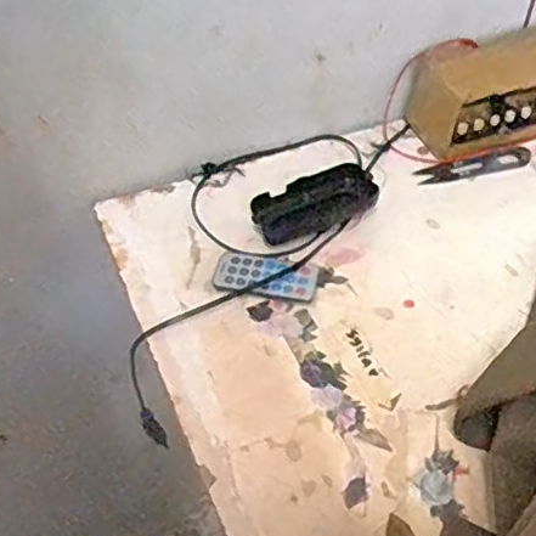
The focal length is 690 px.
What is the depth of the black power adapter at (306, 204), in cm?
61.4
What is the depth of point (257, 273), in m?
0.573
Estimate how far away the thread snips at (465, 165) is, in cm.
67.3
